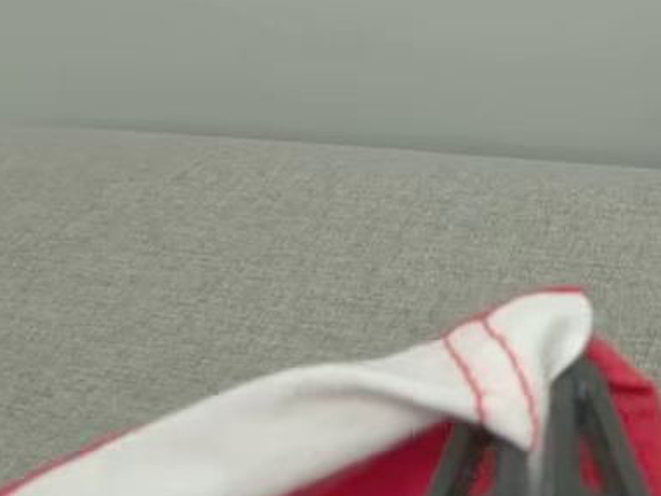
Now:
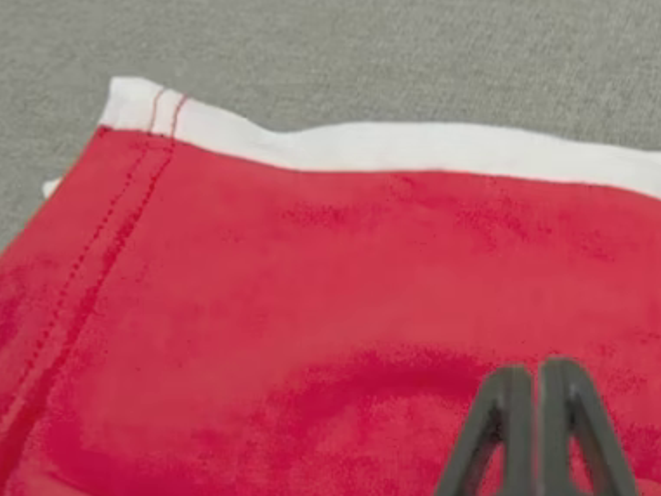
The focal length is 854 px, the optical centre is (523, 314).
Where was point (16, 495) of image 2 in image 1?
out of view
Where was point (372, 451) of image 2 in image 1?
out of view
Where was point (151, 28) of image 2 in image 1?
out of view
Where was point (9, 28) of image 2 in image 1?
out of view
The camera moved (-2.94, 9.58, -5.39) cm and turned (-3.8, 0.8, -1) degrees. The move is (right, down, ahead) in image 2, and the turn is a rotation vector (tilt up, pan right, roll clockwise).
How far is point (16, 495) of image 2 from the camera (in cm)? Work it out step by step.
Same point in image 1: out of view, so can't triangulate
Estimated depth ~ 14.1 cm
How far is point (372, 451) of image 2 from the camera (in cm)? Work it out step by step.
Same point in image 1: out of view, so can't triangulate
Estimated depth ~ 14.2 cm
